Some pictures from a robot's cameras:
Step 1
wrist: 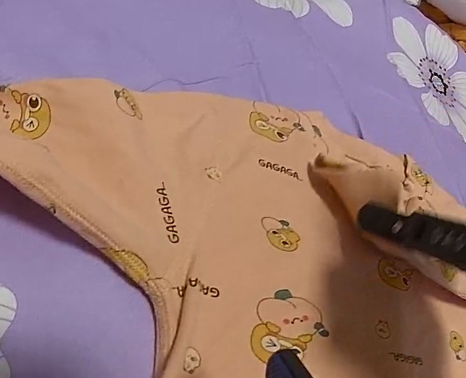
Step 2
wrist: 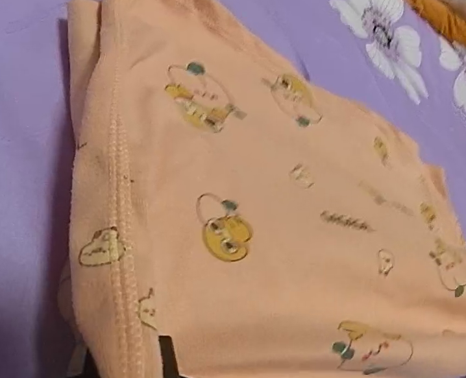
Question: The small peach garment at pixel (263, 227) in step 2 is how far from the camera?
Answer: Close to 17 cm.

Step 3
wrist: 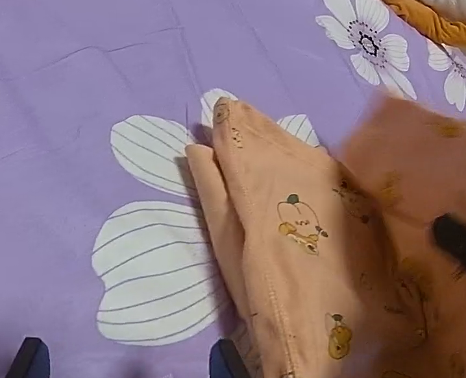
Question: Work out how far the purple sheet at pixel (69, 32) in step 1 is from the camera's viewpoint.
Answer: Maybe 29 cm.

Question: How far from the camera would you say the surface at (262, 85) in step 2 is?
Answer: The camera is 24 cm from the surface at (262, 85) in step 2.

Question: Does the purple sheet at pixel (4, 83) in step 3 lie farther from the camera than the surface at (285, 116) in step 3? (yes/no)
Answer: no

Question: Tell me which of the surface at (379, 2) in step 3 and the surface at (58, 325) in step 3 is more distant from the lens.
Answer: The surface at (379, 2) in step 3 is further.

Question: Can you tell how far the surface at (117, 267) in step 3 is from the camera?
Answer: I'd estimate 19 cm.

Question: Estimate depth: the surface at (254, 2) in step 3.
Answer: I'd estimate 48 cm.

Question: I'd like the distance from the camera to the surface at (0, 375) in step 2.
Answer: 9 cm, roughly.

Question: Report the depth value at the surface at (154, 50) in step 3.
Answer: Roughly 31 cm from the viewpoint.

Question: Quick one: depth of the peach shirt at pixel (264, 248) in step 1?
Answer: Close to 23 cm.

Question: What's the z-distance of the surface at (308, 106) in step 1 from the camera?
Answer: About 36 cm.

